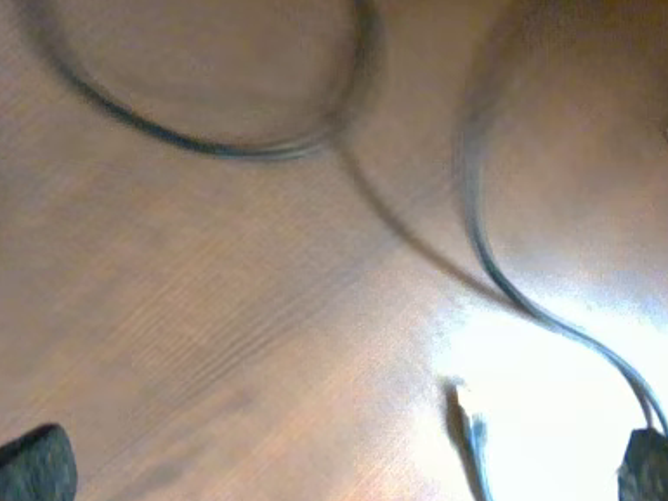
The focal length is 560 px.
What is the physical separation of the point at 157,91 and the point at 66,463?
231mm

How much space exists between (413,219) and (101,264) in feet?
0.532

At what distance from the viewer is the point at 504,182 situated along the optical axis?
31.5 centimetres

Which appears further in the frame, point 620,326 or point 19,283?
point 620,326

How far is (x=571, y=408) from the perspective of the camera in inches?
12.41

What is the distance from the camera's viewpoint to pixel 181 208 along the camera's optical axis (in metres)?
0.288

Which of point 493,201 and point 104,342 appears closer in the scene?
point 104,342

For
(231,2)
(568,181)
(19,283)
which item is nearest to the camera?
(19,283)

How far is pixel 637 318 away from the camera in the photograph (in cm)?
32.4

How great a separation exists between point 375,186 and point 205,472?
0.561 ft

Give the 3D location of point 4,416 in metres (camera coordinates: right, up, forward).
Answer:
(-0.157, -0.079, 0.271)

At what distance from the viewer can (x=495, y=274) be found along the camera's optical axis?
1.023ft

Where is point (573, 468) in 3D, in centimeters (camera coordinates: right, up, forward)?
(13.6, -12.4, 31.4)

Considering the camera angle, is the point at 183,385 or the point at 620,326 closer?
the point at 183,385

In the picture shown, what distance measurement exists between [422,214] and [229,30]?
141 millimetres

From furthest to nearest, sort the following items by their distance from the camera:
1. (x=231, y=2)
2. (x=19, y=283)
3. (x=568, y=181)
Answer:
(x=568, y=181), (x=231, y=2), (x=19, y=283)

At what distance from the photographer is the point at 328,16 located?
304mm

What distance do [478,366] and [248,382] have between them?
124 mm

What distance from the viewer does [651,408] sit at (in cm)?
32.3

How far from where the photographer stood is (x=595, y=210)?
1.061 feet

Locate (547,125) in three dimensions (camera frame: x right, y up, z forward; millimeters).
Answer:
(124, 72, 321)

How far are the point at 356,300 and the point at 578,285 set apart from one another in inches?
5.13

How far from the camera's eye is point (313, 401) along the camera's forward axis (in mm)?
293
